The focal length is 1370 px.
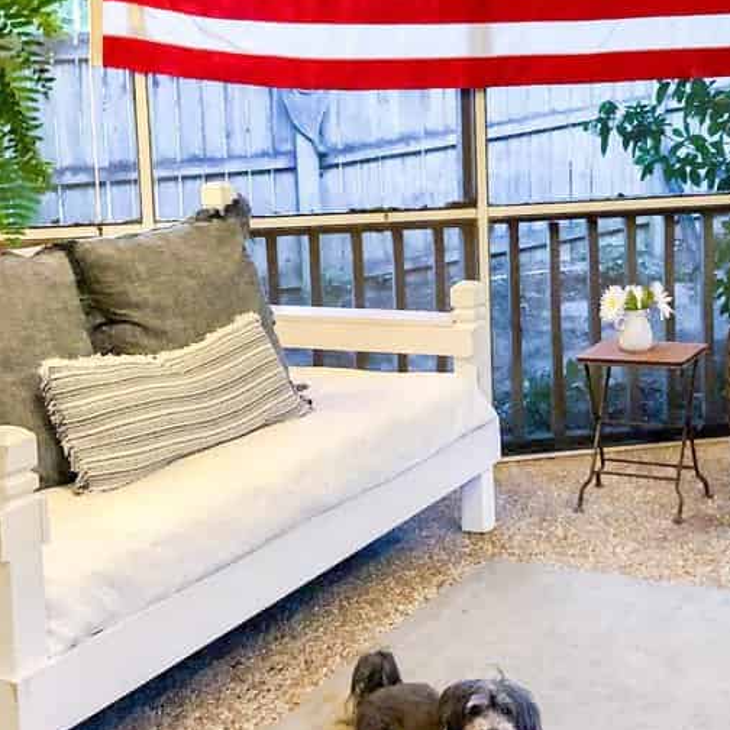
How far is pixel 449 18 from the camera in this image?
4.39 metres

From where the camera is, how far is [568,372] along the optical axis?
16.1 ft

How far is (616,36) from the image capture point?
4.48 meters

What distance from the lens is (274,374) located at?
11.4 feet

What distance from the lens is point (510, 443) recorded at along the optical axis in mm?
4883

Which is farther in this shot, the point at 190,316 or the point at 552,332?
the point at 552,332

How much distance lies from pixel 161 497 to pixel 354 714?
0.58m

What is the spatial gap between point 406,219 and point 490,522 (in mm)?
1139

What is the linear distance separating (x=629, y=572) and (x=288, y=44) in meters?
1.93

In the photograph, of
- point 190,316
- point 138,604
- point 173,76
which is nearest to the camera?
point 138,604

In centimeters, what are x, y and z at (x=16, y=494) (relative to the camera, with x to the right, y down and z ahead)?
(-58, 21, 233)

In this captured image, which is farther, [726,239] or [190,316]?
[726,239]

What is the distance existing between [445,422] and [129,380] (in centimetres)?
99

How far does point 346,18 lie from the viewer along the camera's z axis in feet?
14.1

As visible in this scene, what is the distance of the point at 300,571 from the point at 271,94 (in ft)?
6.26

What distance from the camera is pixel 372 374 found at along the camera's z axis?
4.03 meters

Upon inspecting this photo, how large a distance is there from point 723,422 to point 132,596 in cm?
293

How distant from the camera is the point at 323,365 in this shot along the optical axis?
4782 millimetres

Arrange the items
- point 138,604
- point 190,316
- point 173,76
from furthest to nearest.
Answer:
point 173,76 > point 190,316 > point 138,604

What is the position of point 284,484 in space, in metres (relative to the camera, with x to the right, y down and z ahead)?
(-0.18, 0.26, 3.07)

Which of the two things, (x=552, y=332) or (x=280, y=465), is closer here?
(x=280, y=465)

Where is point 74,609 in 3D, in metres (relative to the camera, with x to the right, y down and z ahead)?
(-0.51, 0.43, 2.49)

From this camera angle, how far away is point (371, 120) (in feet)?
15.1
